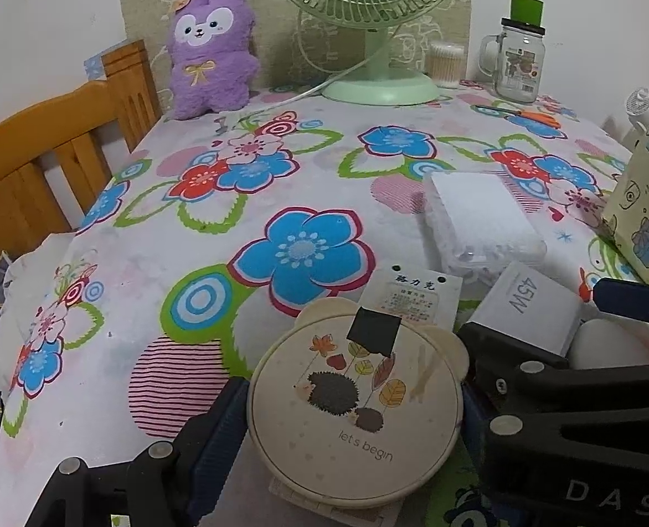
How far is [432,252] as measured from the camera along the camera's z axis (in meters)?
0.197

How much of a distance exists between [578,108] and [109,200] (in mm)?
918

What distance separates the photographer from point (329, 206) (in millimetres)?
239

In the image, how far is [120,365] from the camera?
0.511 ft

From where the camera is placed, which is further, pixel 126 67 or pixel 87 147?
pixel 87 147

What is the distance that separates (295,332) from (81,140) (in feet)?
2.024

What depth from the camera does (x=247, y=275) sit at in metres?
0.194

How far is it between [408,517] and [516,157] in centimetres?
32.3

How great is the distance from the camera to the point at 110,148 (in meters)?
0.528

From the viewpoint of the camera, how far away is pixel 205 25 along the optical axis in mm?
373

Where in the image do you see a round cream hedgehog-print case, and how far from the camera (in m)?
(354,417), 0.101 m

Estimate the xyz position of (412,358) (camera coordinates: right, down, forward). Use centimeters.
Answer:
(3.1, 3.4, 11.5)

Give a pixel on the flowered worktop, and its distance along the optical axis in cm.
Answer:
[293, 173], 27.9 cm

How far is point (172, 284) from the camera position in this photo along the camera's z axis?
196 millimetres

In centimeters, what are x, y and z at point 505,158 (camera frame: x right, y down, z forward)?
(17.3, -10.6, 28.7)

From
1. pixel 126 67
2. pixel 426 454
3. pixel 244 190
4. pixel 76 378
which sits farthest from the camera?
pixel 126 67

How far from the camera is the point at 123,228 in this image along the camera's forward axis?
250mm

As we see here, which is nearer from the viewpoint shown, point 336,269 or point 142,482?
point 142,482

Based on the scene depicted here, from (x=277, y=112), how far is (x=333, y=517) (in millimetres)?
428
